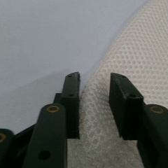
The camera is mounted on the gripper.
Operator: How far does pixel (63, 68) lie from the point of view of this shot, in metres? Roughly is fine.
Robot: Close to 0.12 metres.
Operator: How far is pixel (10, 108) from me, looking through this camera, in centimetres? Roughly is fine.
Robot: About 11 centimetres.
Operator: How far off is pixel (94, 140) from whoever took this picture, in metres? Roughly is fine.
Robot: Roughly 0.09 metres.
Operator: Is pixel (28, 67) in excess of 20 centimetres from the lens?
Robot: no
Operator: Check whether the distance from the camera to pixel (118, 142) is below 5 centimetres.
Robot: no
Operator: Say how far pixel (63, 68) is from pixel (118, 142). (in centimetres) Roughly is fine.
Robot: 7 centimetres or so.
